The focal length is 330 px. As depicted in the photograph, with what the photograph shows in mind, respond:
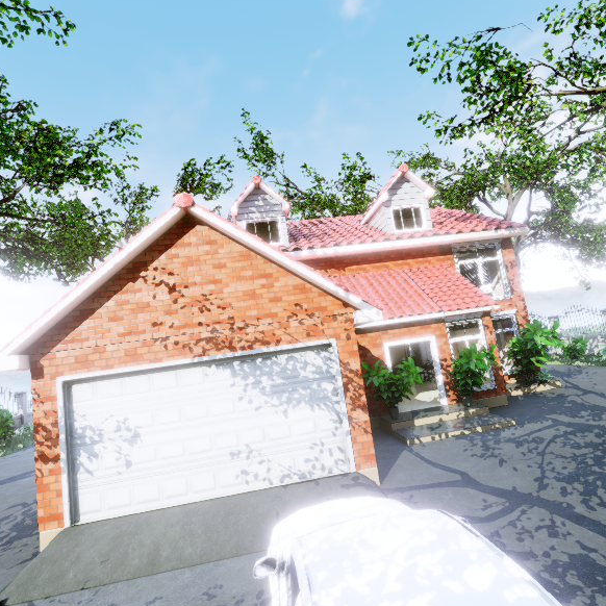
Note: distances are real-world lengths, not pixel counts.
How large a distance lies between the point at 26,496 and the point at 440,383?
12.1 meters

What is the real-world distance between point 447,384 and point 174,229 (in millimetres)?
9323

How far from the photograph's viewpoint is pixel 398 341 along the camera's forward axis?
10.8 m

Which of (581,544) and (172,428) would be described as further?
(172,428)

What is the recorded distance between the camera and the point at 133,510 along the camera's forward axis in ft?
19.1

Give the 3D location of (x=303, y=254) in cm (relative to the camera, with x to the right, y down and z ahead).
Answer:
(1, -180, 1242)

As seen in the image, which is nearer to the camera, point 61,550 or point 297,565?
point 297,565

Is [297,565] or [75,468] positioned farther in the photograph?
[75,468]

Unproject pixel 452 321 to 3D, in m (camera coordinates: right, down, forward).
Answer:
(4.97, 0.61, 11.17)

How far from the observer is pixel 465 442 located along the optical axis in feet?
26.5

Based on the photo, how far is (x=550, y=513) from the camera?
4721 mm

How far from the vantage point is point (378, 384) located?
9650mm

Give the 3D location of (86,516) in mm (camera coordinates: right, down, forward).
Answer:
(-3802, 3762, 5728)

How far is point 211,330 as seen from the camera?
6366 millimetres

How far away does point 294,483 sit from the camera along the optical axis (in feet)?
20.1

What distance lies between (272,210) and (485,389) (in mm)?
9914

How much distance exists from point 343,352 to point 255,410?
2.04 m

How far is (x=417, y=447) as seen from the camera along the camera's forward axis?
818cm

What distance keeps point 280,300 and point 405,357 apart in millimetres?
14313

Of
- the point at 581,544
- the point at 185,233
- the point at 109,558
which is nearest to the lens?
the point at 581,544

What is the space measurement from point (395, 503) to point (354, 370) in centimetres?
288

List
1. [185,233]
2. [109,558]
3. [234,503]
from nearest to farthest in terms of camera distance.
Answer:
[109,558]
[234,503]
[185,233]

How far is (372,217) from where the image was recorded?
1514 centimetres
